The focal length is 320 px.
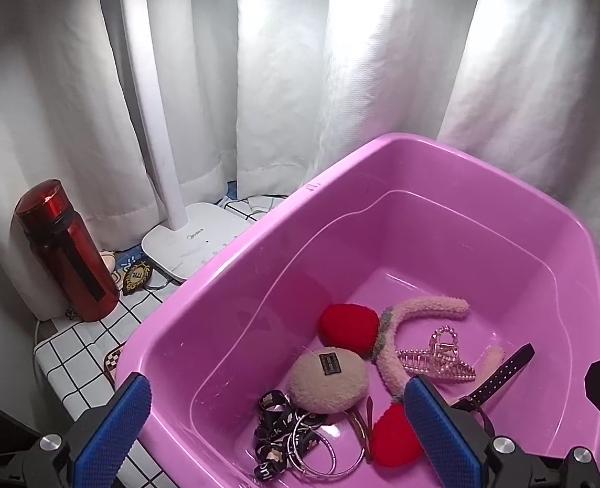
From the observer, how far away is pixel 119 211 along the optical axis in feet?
1.327

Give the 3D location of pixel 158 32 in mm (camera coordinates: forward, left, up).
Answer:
(296, 160, 260)

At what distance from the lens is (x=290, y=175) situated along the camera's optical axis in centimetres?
51.3

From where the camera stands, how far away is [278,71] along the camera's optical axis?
15.32 inches

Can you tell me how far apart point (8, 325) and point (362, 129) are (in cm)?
55.9

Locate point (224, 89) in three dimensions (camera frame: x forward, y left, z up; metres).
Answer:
(0.463, 0.114, 0.250)

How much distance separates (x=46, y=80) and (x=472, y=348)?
595 mm

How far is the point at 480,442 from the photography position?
0.215ft

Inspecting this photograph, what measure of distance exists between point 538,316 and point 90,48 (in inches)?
21.69

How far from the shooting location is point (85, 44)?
240mm

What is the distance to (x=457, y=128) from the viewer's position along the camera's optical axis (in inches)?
11.59

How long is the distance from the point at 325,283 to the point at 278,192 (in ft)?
0.868

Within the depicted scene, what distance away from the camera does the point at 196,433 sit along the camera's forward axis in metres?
0.157

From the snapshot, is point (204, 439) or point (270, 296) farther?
point (270, 296)

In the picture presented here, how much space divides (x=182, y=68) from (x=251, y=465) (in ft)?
1.492

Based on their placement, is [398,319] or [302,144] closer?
[398,319]

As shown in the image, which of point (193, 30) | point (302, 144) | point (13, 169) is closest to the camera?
point (13, 169)

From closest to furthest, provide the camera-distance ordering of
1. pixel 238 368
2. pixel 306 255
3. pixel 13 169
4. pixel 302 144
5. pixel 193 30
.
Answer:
pixel 238 368, pixel 306 255, pixel 13 169, pixel 193 30, pixel 302 144

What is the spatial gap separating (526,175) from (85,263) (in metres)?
0.494

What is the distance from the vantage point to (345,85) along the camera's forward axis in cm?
27.4

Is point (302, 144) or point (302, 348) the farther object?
point (302, 144)

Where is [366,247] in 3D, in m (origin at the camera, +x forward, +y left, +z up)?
(0.357, -0.074, -0.003)

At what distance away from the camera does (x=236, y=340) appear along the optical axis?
0.669ft
